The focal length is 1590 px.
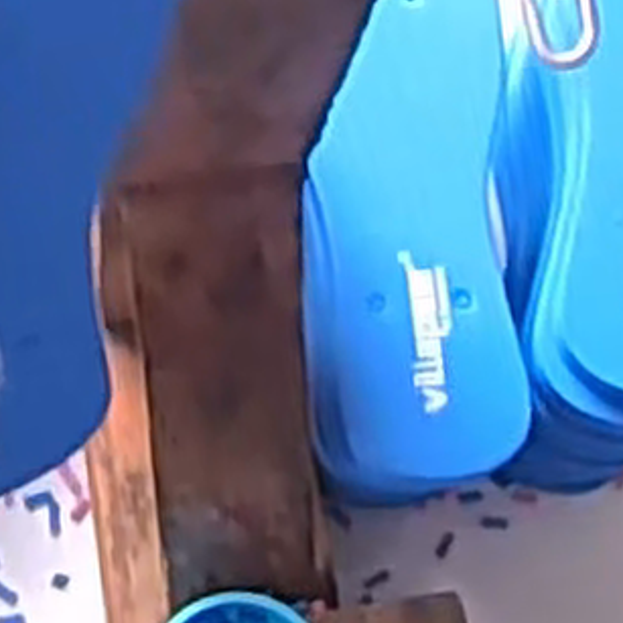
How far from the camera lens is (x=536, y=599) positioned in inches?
29.23

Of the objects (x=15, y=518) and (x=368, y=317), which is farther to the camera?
(x=15, y=518)

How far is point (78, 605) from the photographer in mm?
724

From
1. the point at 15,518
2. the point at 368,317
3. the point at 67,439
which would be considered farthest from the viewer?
the point at 15,518

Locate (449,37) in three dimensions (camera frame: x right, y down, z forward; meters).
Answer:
(0.056, -0.111, 0.641)

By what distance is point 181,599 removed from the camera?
0.63 metres

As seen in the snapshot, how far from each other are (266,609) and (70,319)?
0.30 metres

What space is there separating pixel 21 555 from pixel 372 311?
0.728ft

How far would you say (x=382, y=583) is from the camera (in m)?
0.73

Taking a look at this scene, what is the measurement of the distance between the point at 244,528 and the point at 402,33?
20.6cm

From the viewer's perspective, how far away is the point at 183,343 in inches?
21.74

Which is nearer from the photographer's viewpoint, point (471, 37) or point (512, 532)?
point (471, 37)

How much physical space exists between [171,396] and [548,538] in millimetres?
251

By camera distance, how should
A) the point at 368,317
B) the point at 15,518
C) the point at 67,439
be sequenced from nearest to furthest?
the point at 67,439, the point at 368,317, the point at 15,518

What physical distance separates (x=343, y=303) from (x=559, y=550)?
20.5 centimetres

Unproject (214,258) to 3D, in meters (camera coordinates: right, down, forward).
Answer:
(-0.032, -0.018, 0.531)

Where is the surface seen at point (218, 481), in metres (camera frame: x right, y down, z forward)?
(-0.035, 0.063, 0.595)

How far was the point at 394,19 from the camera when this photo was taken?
25.29 inches

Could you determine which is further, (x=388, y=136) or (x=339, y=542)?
(x=339, y=542)

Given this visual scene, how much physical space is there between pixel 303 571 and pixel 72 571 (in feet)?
0.47

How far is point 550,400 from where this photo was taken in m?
0.63

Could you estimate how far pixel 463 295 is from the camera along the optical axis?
0.62 m

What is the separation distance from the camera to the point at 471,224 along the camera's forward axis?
624 mm
